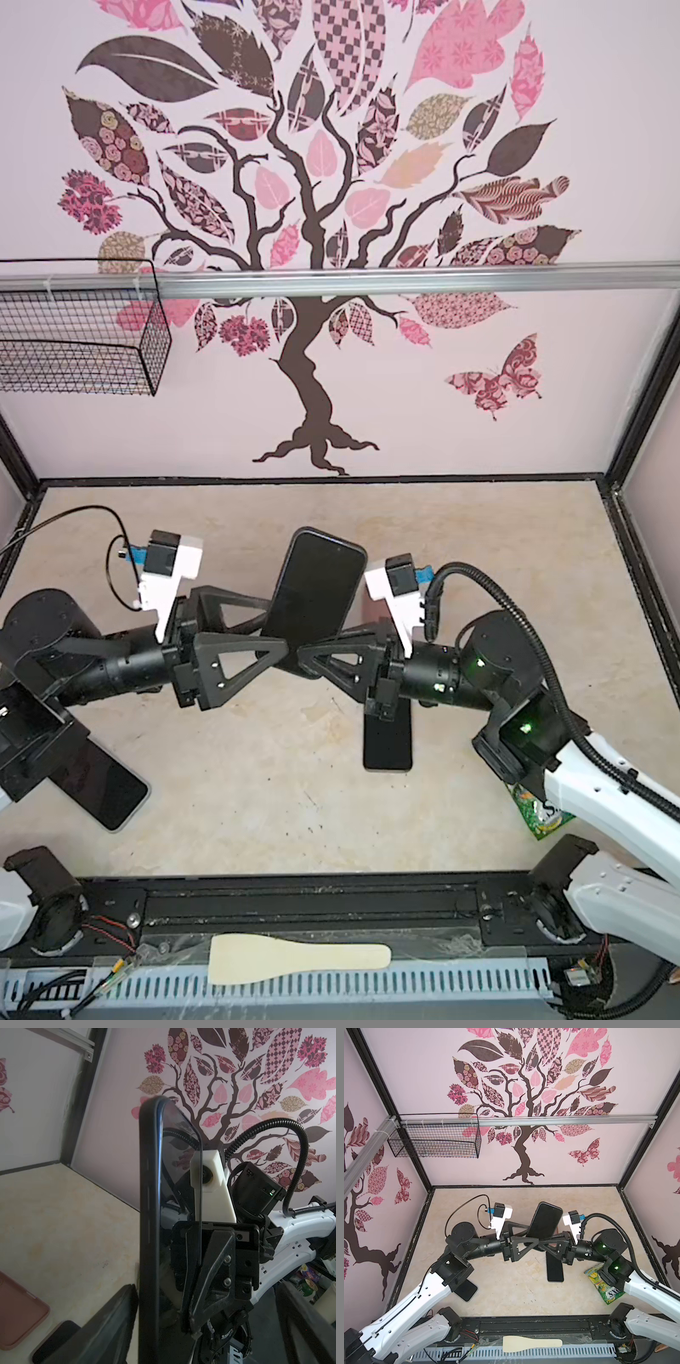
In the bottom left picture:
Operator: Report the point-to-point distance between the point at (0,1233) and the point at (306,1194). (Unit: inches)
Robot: Somewhere around 34.9 inches.
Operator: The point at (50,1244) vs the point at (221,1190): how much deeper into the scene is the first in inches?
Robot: Approximately 14.5 inches.
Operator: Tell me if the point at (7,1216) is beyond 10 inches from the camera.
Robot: yes
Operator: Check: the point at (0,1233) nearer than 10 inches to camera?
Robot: no
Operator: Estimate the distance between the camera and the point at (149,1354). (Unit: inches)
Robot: It's roughly 3.5 inches from the lens.
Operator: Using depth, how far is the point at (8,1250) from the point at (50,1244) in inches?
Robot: approx 2.8 inches
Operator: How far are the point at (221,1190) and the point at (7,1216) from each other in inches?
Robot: Looks like 23.2 inches.
